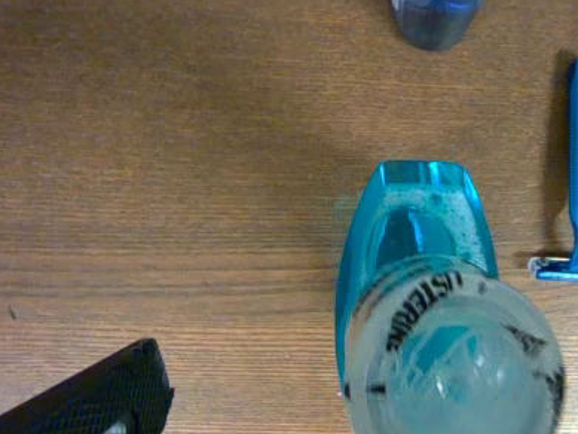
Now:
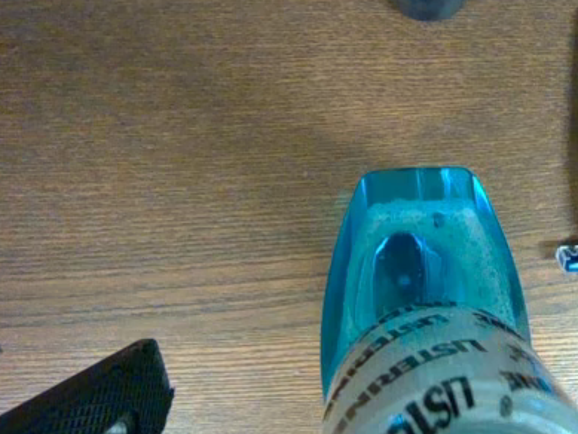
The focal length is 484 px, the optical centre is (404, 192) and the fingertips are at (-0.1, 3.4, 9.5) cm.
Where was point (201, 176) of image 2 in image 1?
[215, 170]
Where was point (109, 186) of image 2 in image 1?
[130, 173]
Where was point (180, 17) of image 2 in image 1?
[210, 28]
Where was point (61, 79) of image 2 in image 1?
[97, 74]
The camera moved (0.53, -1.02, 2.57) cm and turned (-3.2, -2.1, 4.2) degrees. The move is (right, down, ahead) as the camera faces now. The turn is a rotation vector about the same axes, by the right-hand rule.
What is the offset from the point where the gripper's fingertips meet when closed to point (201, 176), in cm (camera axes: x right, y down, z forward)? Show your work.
Match in image 1: (215, 170)
Lens distortion: small
With the camera's turn undone = (215, 170) rotated by (3.2, 2.1, -4.2) degrees = (233, 156)
Disparity in x = 233 − 201 = 32 px
Pixels from centre = 233 − 404 = -171 px
Depth = (focal length × move right − pixels from centre × move ahead) ÷ disparity = (484 × 0.53 − (-171) × 2.57) ÷ 32 = (256.52 − (-439.47)) ÷ 32 = 695.99 ÷ 32 = 21.7 cm
Right of the camera = (x − centre x) × depth ÷ focal length = (201 − 404) × 21.7 ÷ 484 = -9.1 cm
Down from the camera = (y − centre y) × depth ÷ focal length = (176 − 192) × 21.7 ÷ 484 = -0.7 cm
From the fingertips = (right, down, depth) − fingertips = (-9.1, -0.7, 21.7) − (-0.1, 3.4, 9.5) = (-9.0, -4.1, 12.2) cm
Between the fingers? no
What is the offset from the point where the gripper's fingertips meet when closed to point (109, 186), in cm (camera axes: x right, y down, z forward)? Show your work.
Match in image 1: (130, 173)
Lens distortion: small
With the camera's turn undone = (130, 173) rotated by (3.2, 2.1, -4.2) degrees = (151, 166)
Disparity in x = 151 − 109 = 42 px
Pixels from centre = 151 − 404 = -253 px
Depth = (focal length × move right − pixels from centre × move ahead) ÷ disparity = (484 × 0.53 − (-253) × 2.57) ÷ 42 = (256.52 − (-650.21)) ÷ 42 = 906.73 ÷ 42 = 21.6 cm
Right of the camera ≈ -13.3 cm
Down from the camera ≈ -0.2 cm
From the fingertips = (right, down, depth) − fingertips = (-13.3, -0.2, 21.6) − (-0.1, 3.4, 9.5) = (-13.2, -3.6, 12.1) cm
Between the fingers? no
